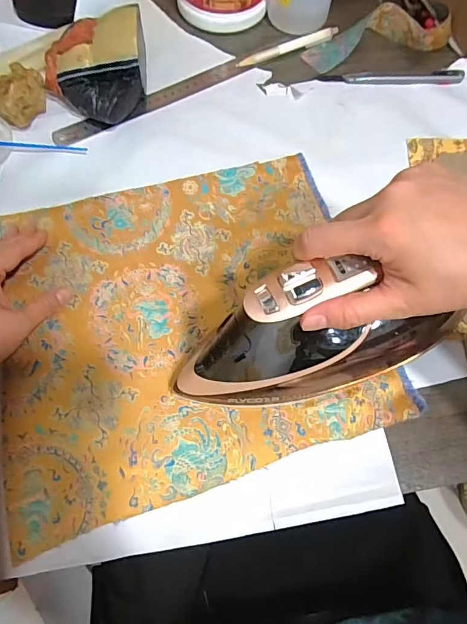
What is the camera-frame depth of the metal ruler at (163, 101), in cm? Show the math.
Opposite edges: (56, 144), (251, 67)
Actual span across the view ≈ 23.8 cm
Span in the image = sqrt((251 - 56)^2 + (144 - 67)^2) = 210 px
Focal length ≈ 440 px
Depth = focal length * actual span / span in the image = 440 * 23.8 / 210 = 49.9 cm
